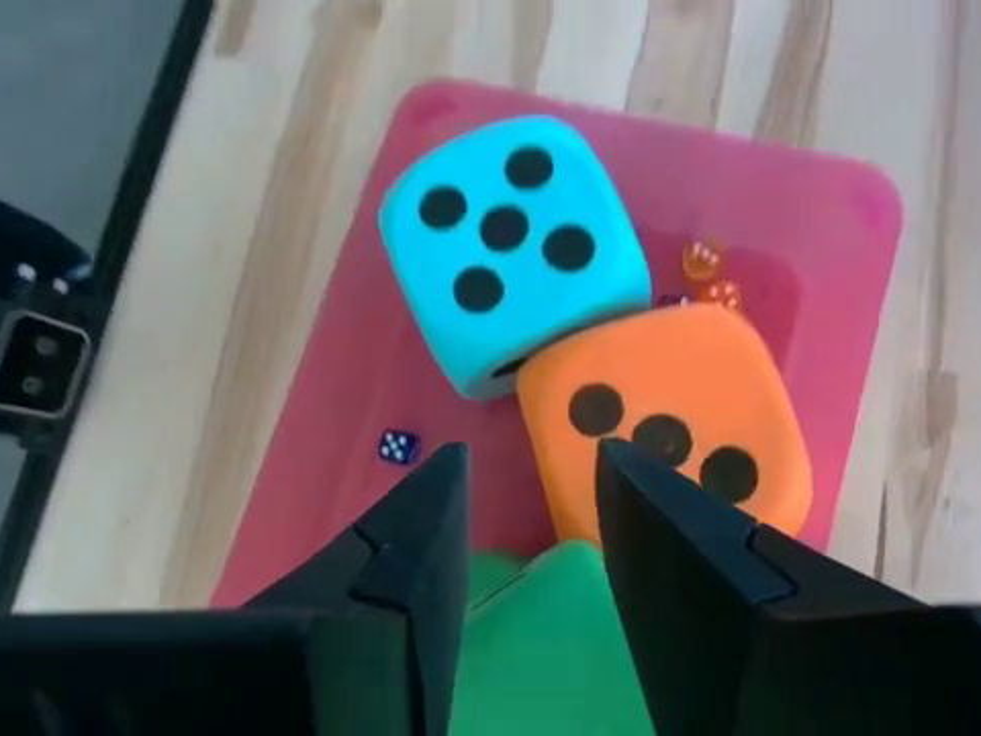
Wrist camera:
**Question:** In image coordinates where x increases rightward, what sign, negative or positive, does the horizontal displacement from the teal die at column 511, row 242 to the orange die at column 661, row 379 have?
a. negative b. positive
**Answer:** b

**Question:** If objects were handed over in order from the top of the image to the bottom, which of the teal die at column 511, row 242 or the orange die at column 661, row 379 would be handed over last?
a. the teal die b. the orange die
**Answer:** b

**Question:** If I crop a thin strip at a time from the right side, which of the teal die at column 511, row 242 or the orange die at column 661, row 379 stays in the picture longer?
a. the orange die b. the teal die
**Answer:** b

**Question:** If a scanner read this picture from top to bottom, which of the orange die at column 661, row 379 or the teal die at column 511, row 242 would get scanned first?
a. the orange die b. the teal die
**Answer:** b

